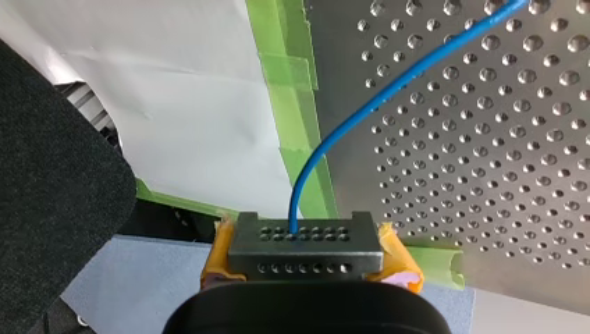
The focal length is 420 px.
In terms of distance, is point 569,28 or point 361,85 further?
point 361,85

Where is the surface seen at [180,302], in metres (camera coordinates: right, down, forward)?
(-0.165, 0.175, 0.594)

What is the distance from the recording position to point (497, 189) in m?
0.300

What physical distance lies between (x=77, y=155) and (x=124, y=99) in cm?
10.4

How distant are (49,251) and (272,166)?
0.957 feet

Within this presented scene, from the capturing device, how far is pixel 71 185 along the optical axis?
49.6cm

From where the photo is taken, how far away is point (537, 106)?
0.240m

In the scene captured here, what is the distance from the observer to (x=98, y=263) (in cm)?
59.9

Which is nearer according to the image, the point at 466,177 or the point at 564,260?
the point at 466,177

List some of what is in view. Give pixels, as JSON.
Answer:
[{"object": "blue cable", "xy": [363, 110]}]

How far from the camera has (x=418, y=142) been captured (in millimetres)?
302

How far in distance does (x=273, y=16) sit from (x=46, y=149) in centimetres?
34.2

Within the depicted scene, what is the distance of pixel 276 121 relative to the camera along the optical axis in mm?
344

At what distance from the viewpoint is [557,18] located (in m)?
0.204

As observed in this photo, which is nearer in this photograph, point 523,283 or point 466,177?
point 466,177

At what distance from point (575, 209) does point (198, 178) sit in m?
0.362

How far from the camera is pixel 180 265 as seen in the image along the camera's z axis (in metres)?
0.536

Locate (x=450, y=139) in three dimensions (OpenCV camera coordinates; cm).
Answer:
(10.4, -2.6, 28.4)
